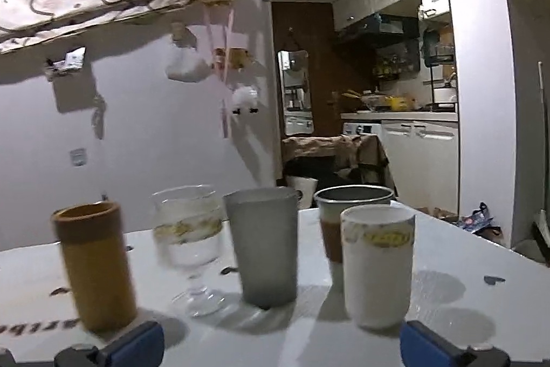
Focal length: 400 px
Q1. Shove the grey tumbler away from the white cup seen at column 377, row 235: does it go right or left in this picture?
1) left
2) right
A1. 1) left

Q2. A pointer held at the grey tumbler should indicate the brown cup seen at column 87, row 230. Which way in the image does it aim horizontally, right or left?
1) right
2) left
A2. 2) left

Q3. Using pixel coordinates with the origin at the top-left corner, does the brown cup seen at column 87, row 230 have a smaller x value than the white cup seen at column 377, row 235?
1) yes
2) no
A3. 1) yes

